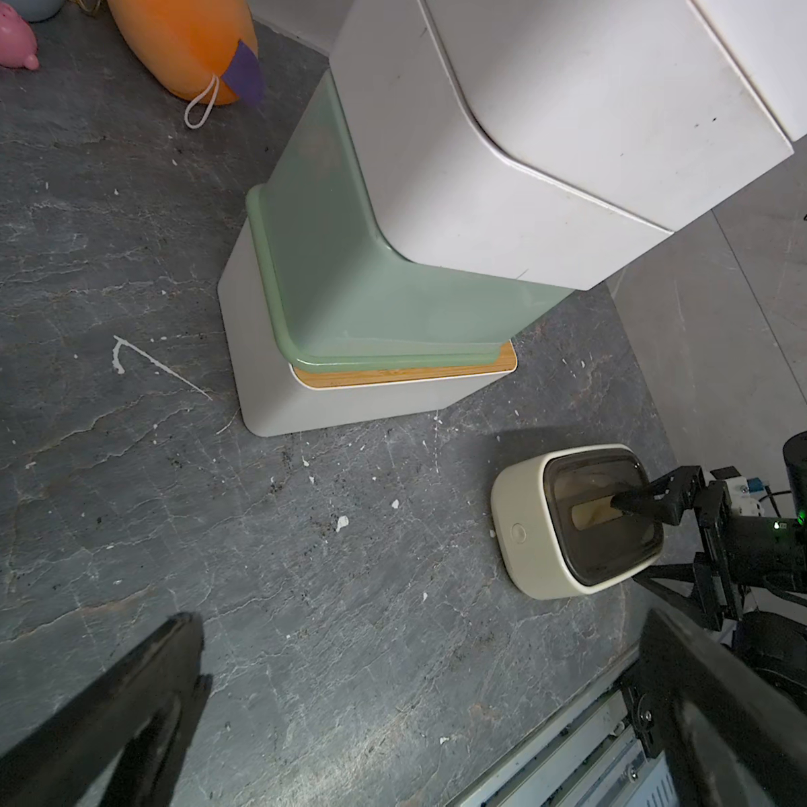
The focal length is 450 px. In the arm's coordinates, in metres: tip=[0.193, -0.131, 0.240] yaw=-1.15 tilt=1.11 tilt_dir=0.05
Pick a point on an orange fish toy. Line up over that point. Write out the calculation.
Orange fish toy: at (186, 42)
Going straight down, the gripper lands at: (186, 658)
Gap right in the image ≈ -0.105 m
Gap up in the image ≈ 0.371 m
Image right, in the arm's axes = (cos(yaw), sin(yaw)) = (cos(-1.15), sin(-1.15)) = (0.408, -0.913)
Image up, in the arm's axes = (-sin(yaw), cos(yaw)) = (0.913, 0.408)
Move = gap right * image right + gap up * image up = -0.105 * (0.408, -0.913) + 0.371 * (0.913, 0.408) = (0.296, 0.247) m
Goal = tip + move = (0.193, -0.131) + (0.296, 0.247) = (0.489, 0.116) m
Length of the move = sqrt(0.296^2 + 0.247^2) = 0.386 m
Lined up to begin with (within 0.02 m)? 0.386 >= 0.02, so no
